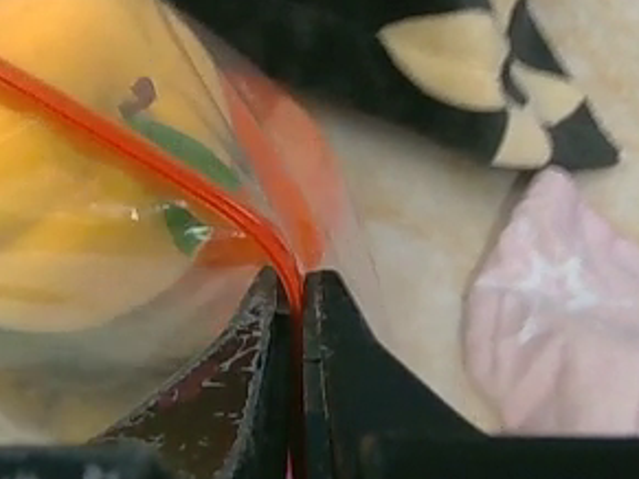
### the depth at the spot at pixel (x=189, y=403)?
9.0 cm, roughly.

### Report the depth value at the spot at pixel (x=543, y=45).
I'd estimate 46.6 cm.

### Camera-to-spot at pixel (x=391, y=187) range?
It's about 42.6 cm away.

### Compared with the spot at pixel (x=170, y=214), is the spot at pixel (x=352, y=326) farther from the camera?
no

